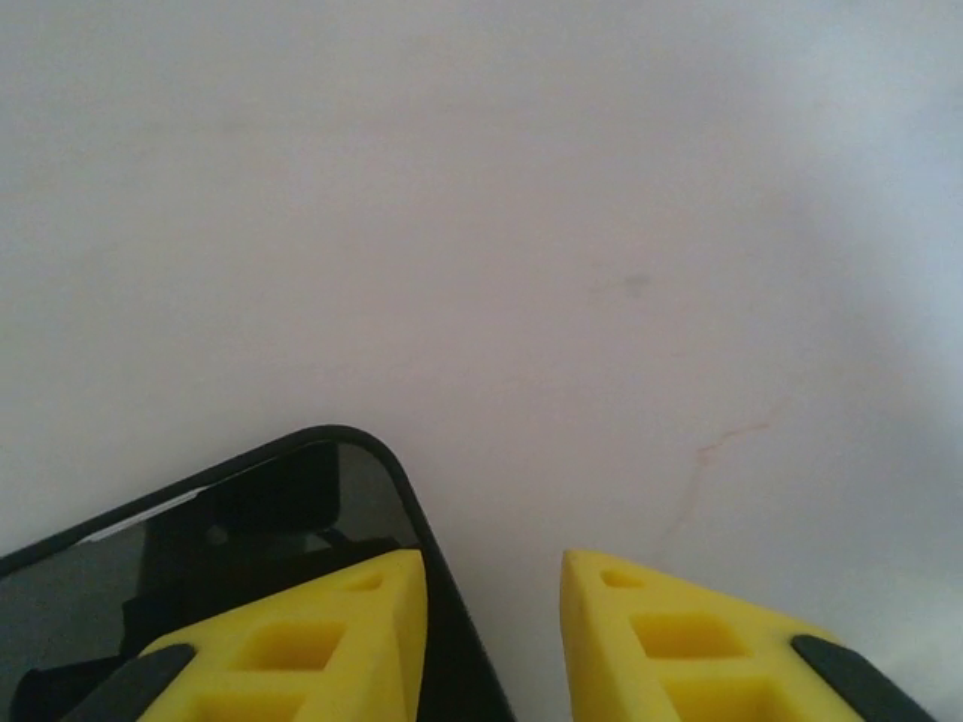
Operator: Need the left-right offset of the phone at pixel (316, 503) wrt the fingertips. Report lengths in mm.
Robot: left: 30
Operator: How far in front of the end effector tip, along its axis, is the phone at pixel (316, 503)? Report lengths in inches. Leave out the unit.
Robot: 0.4
